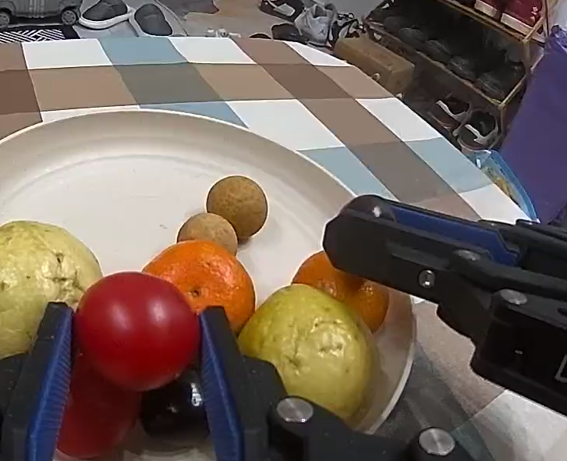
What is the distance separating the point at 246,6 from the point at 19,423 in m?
2.317

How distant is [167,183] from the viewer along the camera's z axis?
23.6cm

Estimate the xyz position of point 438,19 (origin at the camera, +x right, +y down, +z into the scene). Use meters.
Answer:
(0.610, -0.723, 1.568)

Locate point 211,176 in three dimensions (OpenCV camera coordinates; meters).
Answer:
(-0.038, -0.028, 0.250)

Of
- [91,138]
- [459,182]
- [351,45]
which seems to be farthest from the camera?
[351,45]

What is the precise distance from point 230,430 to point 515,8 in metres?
1.506

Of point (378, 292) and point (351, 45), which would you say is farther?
point (351, 45)

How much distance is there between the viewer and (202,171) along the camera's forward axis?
0.821 ft

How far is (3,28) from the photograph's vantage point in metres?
1.305

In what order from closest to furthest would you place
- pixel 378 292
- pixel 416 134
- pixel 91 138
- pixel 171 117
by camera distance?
pixel 378 292, pixel 91 138, pixel 171 117, pixel 416 134

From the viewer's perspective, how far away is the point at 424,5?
5.306ft

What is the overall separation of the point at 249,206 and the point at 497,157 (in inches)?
34.95

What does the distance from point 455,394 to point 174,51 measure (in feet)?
1.101

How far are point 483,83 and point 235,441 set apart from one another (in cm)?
154.1

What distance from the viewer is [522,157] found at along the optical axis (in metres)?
1.316

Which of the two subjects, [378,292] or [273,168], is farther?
[273,168]

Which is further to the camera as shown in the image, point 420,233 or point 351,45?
point 351,45

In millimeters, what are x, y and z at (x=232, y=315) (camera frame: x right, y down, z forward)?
(-16, 28, 155)

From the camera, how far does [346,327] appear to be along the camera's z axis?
14.0 cm

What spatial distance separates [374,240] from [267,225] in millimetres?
96

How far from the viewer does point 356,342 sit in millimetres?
139

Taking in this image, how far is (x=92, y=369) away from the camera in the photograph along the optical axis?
0.107m

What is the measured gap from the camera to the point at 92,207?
20.8 cm
